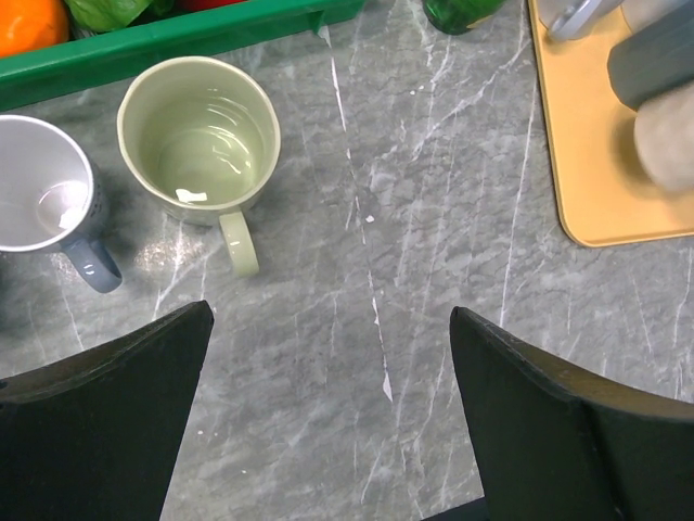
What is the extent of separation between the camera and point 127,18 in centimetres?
25.7

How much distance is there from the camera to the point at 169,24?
25.8cm

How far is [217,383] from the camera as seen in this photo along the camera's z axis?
1.024ft

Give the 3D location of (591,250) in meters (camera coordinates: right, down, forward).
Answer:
(0.245, -0.013, 0.419)

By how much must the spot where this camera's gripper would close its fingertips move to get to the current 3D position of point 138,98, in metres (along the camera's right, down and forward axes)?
(-0.109, -0.109, 0.083)

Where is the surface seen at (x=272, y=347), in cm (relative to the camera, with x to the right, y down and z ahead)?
(-5.6, 6.5, 32.5)

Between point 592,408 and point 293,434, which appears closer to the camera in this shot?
point 592,408

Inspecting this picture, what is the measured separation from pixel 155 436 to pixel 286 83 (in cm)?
30.1

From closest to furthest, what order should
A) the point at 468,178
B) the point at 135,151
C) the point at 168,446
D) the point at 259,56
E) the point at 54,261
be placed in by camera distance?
the point at 168,446
the point at 135,151
the point at 54,261
the point at 259,56
the point at 468,178

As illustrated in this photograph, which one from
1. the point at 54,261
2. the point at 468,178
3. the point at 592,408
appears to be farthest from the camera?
the point at 468,178

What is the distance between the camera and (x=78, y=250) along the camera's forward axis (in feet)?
0.76

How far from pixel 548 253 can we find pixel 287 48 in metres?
0.30

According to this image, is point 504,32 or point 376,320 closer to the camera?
point 376,320

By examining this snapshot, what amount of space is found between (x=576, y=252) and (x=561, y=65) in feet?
0.61

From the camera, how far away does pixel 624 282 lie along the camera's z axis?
42.8cm

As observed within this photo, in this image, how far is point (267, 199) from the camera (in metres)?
0.33

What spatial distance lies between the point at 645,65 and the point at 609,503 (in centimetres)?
48.0

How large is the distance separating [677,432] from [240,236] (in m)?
0.23

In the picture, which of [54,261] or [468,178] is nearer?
[54,261]

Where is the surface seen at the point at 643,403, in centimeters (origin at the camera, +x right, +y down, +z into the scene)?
(4.8, 2.2, 6.7)

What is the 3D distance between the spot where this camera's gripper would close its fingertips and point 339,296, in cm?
19.4

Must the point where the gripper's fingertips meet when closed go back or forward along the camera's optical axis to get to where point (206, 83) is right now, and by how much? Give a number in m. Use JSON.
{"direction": "forward", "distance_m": 0.105}

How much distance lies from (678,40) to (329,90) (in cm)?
31.7

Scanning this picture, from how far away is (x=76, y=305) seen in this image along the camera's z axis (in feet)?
0.95

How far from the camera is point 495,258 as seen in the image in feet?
1.27

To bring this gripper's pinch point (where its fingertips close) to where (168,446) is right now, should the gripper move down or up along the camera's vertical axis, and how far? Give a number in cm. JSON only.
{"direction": "down", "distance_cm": 3.3}

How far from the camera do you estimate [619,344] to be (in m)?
0.42
